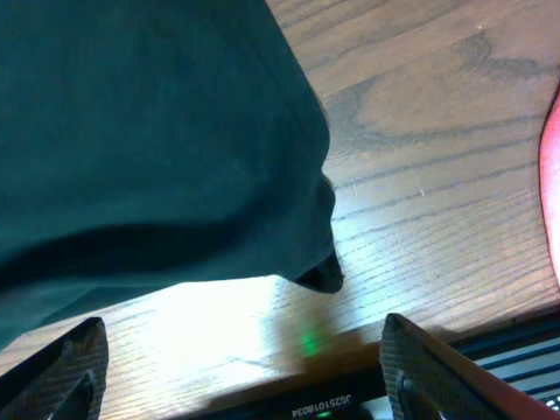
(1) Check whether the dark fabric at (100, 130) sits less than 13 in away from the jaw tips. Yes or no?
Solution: Yes.
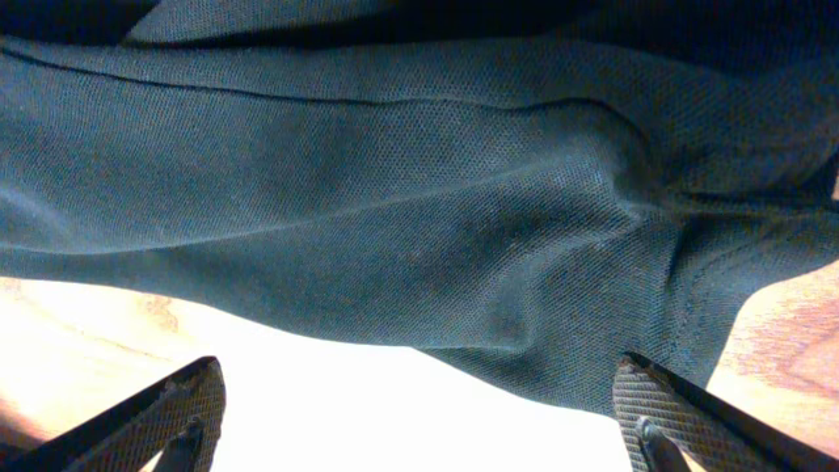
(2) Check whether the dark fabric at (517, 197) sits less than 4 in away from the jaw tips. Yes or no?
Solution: Yes.
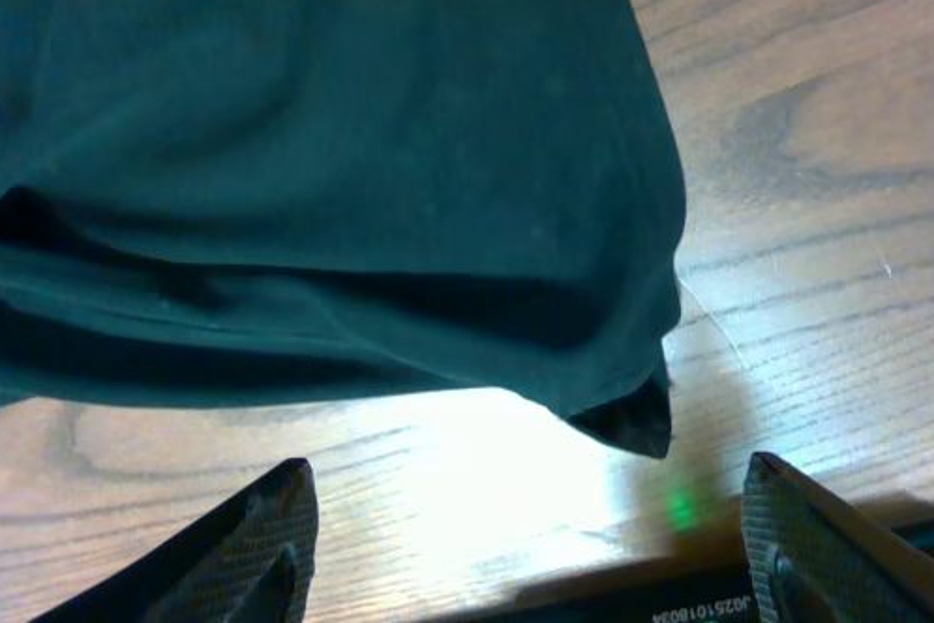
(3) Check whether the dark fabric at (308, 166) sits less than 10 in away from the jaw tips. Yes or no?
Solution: Yes.
